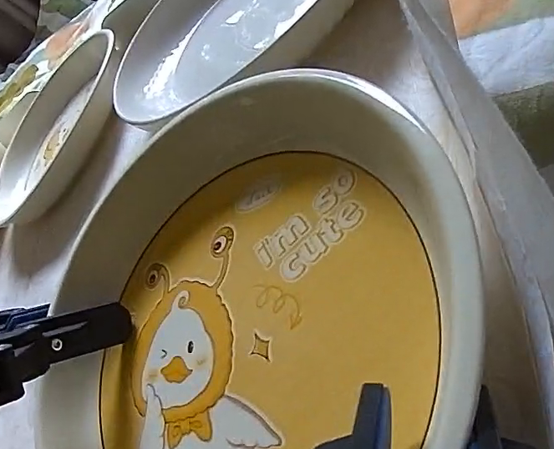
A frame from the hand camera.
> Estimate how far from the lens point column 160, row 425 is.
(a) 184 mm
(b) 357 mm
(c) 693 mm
a
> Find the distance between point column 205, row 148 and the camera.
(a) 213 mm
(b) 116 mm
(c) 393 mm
a
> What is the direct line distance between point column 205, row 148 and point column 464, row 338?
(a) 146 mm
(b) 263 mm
a
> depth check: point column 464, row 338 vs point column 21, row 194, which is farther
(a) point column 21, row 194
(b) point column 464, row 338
a
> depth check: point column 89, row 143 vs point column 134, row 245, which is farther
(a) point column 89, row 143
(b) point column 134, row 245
a
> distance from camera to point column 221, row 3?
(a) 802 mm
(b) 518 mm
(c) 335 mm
c
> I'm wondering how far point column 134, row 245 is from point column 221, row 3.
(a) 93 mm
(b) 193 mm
b
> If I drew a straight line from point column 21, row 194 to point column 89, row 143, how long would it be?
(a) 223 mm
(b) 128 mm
b
